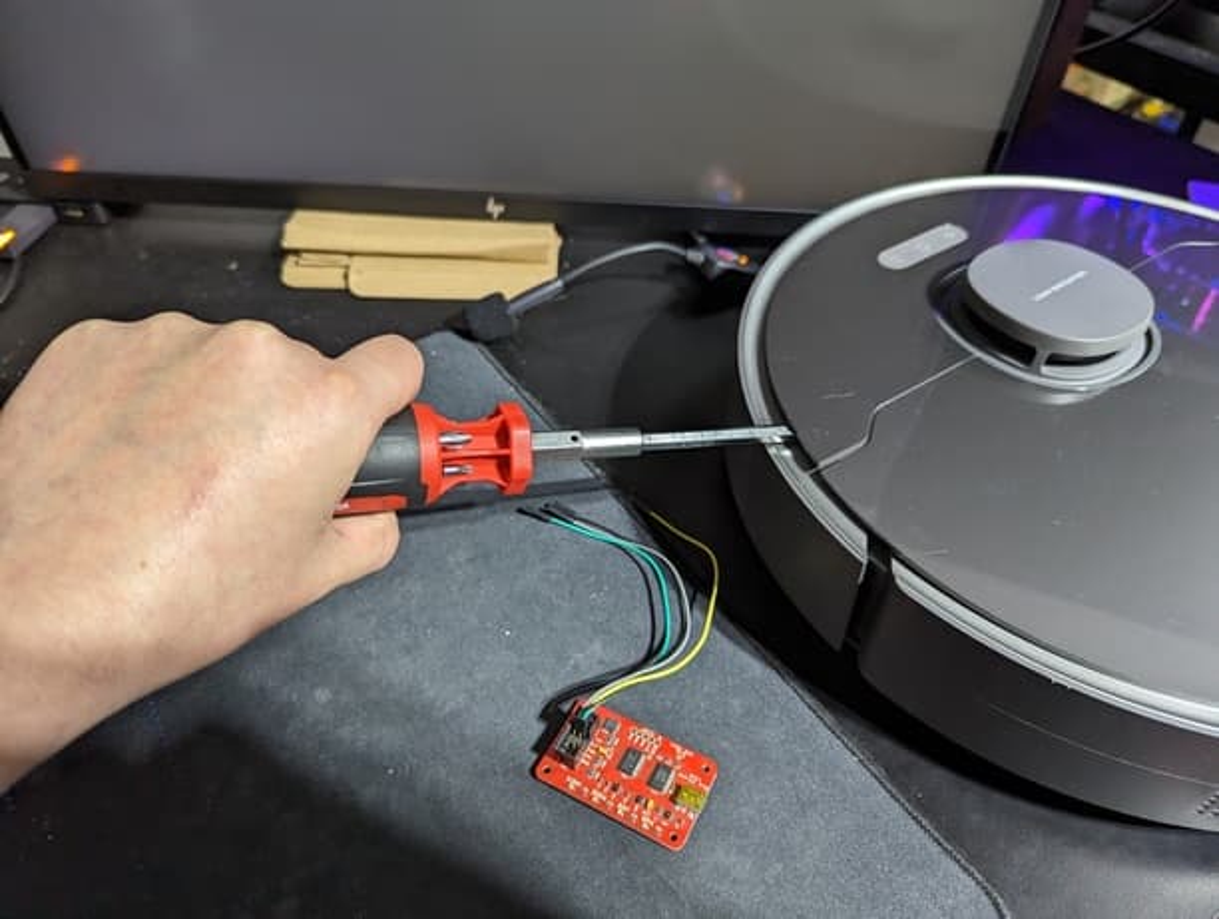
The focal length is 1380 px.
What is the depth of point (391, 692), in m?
0.521
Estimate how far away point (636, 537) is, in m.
0.573
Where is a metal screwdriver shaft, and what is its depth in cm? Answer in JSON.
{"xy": [648, 441], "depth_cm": 53.0}
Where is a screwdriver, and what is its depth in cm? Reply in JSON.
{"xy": [498, 455], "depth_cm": 50.1}
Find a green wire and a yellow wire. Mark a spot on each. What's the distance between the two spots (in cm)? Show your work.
Green wire: pixel (636, 555), depth ≈ 56.6 cm
Yellow wire: pixel (702, 634), depth ≈ 54.1 cm
Difference across the image ≈ 3.9 cm
Depth difference = 56.6 − 54.1 = 2.5 cm
Distance = √(difference across the image² + depth difference²) = √(3.9² + 2.5²) = 4.6 cm
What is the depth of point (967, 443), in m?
0.523
